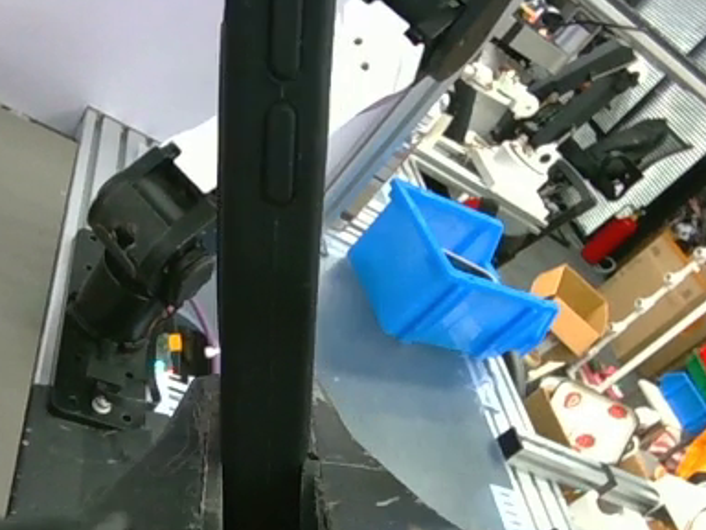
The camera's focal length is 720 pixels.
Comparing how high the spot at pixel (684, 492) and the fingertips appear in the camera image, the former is lower.
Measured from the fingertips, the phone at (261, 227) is 7.0 centimetres away.
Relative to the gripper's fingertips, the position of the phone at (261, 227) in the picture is higher.
